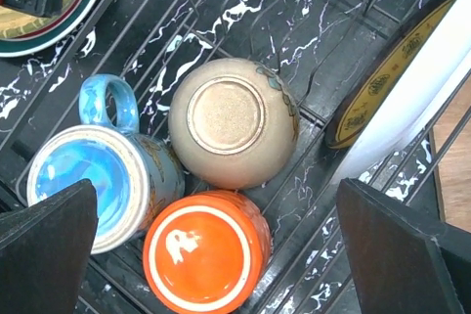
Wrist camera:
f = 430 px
In a top-bottom mirrored copy of this photo, which side shows the blue mug at [100, 152], left or right? Format: JSON
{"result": "left"}
If this image were mirrored top-to-bottom, would the orange mug at [206, 252] then be to the left or right of the blue mug at [100, 152]? Format: JSON
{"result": "right"}
If a scanner read this picture from top to bottom, which of the blue mug at [100, 152] or the orange mug at [206, 252] would get scanned last? Format: JSON
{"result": "the orange mug"}
